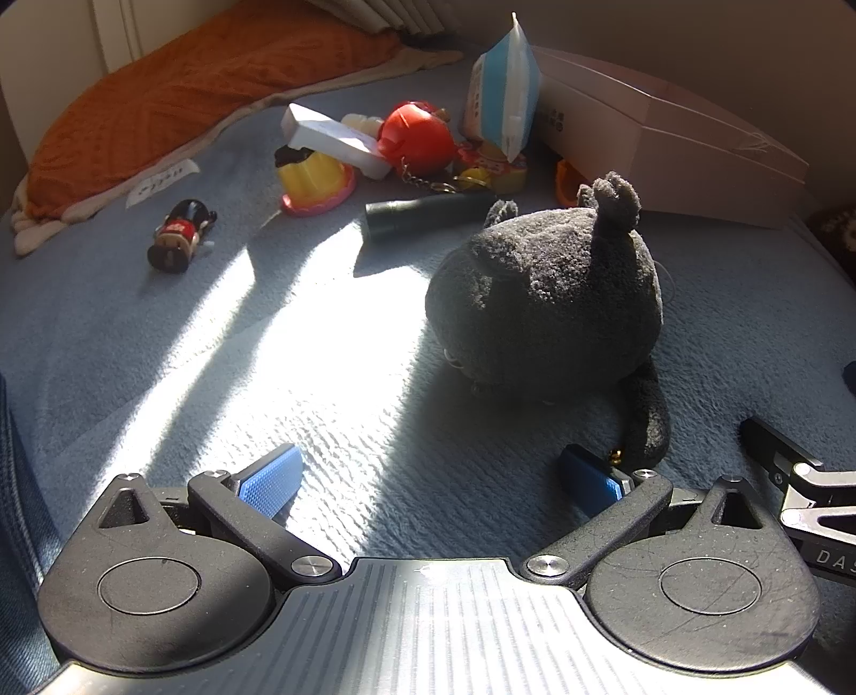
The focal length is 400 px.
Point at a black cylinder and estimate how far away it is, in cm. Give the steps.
Location: (394, 218)
Opposite edges: (427, 196), (431, 230)
Size in the image = √((431 − 427)² + (230 − 196)²) = 34 px
Real size ≈ 1.8 cm
Distance from the camera = focal length × real size ÷ size in the image = 400 × 1.8 ÷ 34 = 21.2 cm
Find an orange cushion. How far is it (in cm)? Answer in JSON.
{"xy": [260, 49], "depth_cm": 40.3}
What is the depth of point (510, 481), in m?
0.119
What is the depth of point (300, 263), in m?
0.195
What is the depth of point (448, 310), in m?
0.108
